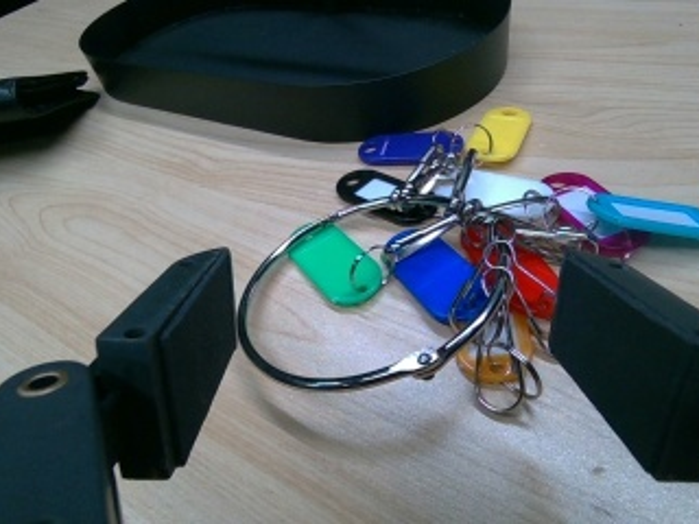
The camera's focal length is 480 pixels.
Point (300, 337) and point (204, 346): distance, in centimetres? 7.5 cm
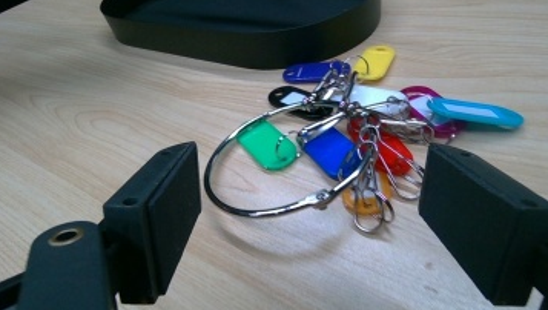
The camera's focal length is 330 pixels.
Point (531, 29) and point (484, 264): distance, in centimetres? 22.7 cm
